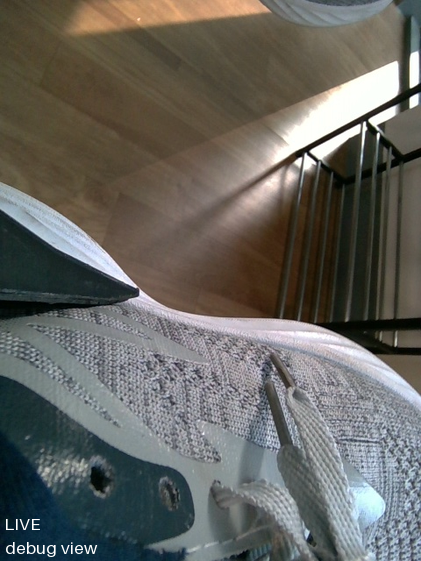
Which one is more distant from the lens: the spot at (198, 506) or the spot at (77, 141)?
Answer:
the spot at (77, 141)
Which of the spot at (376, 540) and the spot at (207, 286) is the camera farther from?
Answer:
the spot at (207, 286)
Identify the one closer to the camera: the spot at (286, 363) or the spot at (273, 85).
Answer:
the spot at (286, 363)
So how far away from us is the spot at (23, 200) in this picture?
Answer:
approximately 10.5 centimetres
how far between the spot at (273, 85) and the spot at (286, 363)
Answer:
approximately 107.6 centimetres
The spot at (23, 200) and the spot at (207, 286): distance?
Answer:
approximately 65.2 centimetres
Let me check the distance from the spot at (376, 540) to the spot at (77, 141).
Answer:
approximately 68.5 centimetres
